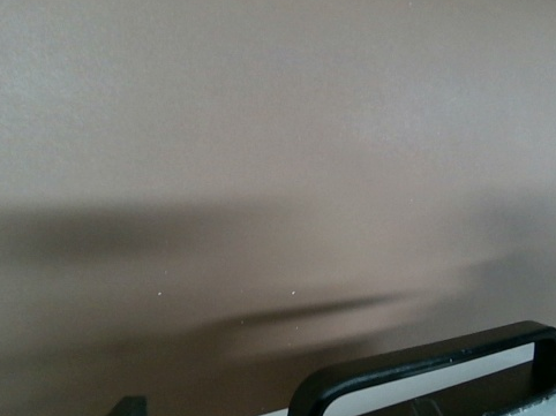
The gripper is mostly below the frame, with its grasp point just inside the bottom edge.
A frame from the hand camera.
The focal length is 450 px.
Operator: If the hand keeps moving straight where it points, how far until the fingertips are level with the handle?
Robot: 1.1 cm
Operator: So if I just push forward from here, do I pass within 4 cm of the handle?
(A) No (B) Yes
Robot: B
